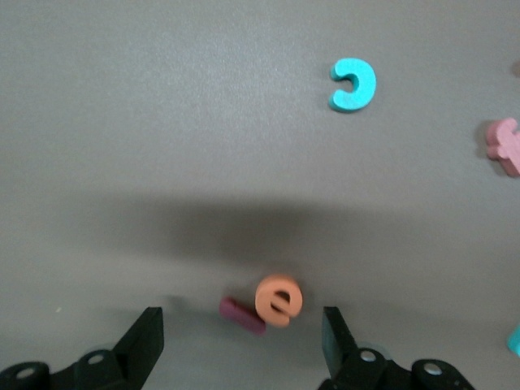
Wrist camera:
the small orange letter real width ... 1.0 inches
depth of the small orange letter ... 6.7 inches
